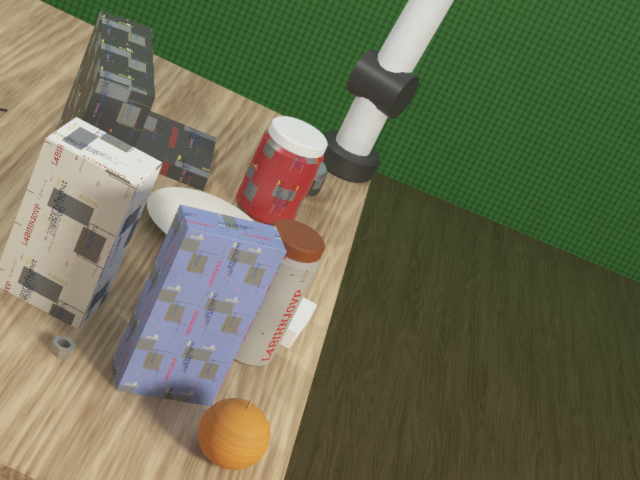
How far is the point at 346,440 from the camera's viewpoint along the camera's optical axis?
2.879 m

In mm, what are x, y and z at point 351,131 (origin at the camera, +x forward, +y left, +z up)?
(1763, -42, 145)

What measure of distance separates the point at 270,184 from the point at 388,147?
104.45 inches

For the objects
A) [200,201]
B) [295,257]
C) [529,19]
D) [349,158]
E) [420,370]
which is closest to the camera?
[295,257]

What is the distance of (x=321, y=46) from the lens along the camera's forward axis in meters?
4.025

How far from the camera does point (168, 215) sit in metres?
1.476

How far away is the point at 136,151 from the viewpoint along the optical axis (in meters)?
1.214

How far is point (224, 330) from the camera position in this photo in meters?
1.170

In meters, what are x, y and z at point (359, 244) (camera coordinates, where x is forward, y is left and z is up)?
(3.718, -0.112, -0.013)

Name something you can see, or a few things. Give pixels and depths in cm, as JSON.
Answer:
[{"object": "jar", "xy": [281, 170], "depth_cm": 153.1}, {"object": "nut", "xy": [62, 347], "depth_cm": 118.1}]

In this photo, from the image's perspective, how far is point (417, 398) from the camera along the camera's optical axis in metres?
3.151

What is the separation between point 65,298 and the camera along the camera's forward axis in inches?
48.07

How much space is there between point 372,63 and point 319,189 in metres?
0.186

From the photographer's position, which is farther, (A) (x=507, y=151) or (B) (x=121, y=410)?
(A) (x=507, y=151)

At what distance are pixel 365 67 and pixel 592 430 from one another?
1.909m

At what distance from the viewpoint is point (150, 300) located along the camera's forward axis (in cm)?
114.6

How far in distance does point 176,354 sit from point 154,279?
7.3 cm

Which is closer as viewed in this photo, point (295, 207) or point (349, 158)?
point (295, 207)
